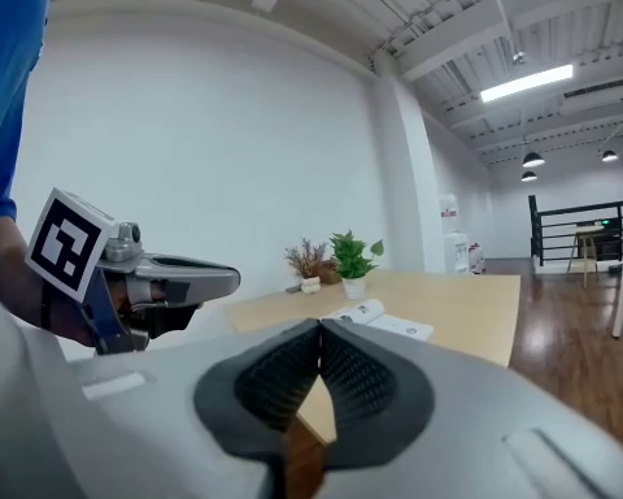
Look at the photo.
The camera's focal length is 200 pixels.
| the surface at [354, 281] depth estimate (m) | 0.803 |
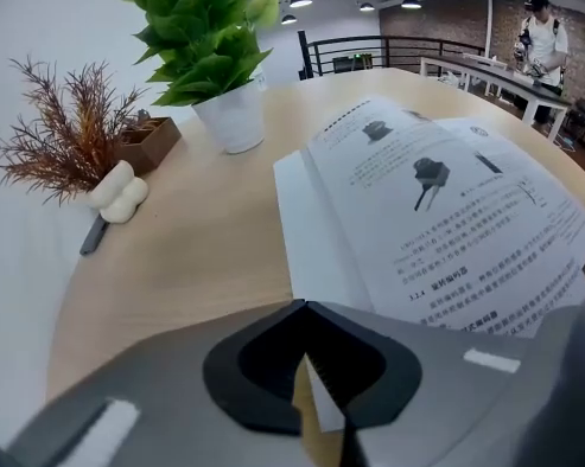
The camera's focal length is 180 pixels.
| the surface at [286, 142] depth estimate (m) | 0.248 |
